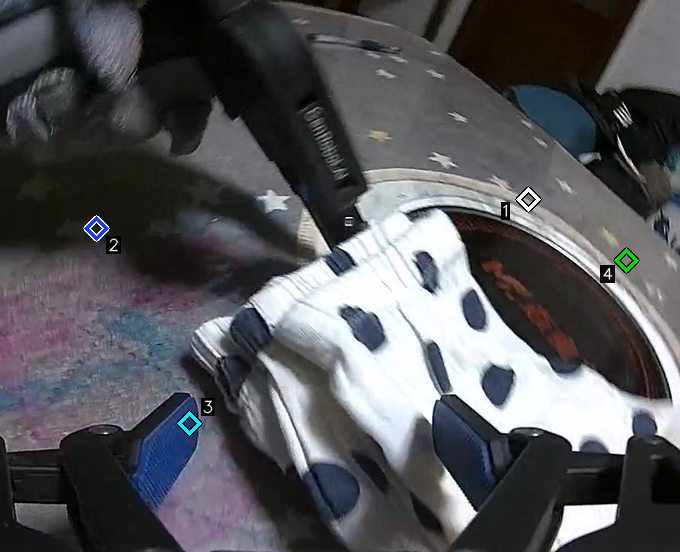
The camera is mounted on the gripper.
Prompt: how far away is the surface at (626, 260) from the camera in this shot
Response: 48.5 cm

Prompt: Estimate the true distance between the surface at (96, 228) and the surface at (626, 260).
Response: 46.5 cm

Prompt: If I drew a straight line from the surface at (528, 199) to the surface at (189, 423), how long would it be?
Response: 43.1 cm

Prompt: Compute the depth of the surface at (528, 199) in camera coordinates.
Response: 48.6 cm

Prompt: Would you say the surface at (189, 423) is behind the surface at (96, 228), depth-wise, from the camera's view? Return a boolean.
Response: False

